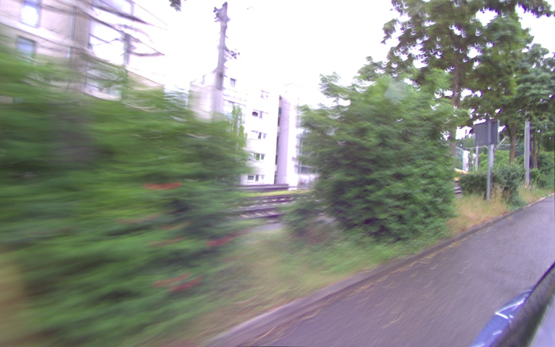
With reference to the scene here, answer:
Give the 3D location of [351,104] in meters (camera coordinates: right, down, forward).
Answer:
(1.36, -1.09, 4.97)

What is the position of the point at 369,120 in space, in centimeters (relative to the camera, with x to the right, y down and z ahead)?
(154, -76, 459)

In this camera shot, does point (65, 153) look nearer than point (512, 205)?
Yes

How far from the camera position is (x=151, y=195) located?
98.5 inches

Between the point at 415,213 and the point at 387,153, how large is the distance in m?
1.98

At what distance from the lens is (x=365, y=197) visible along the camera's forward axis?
5.10 m

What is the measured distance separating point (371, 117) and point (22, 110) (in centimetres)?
453

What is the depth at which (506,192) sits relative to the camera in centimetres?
1216

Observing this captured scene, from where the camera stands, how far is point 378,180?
16.1 ft

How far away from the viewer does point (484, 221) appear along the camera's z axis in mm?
7901

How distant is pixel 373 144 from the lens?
15.4ft

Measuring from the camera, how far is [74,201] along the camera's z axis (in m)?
2.23

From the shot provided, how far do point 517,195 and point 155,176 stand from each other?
1440 cm

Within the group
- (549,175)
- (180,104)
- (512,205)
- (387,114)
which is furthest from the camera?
(549,175)

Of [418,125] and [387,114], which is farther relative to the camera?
[418,125]

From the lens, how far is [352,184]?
210 inches

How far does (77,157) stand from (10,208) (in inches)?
26.0

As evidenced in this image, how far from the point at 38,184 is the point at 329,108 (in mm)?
4037

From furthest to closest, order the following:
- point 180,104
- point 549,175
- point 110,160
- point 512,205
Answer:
point 549,175 → point 512,205 → point 180,104 → point 110,160

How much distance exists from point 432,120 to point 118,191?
5.90 metres

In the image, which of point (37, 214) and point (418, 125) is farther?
point (418, 125)

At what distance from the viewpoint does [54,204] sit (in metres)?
2.18

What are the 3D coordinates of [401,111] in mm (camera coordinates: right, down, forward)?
(2190, -966, 4939)
